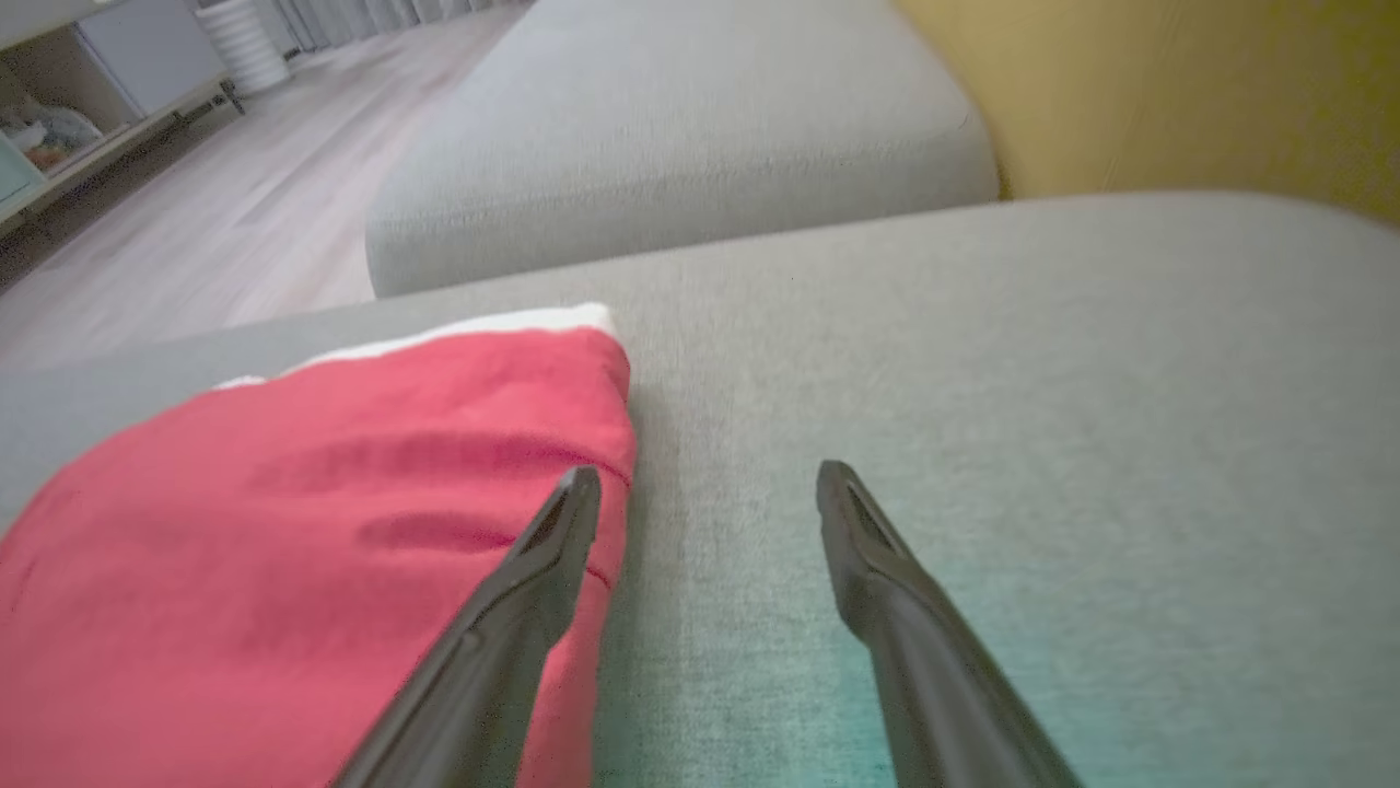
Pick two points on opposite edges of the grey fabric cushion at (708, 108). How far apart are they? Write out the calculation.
True span ~ 48.4 cm
Opposite edges: (406, 157), (945, 71)
Span in the image = sqrt((945 - 406)**2 + (157 - 71)**2) = 546 px
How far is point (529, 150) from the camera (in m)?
0.447
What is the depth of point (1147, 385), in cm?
17.0
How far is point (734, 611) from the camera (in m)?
0.137
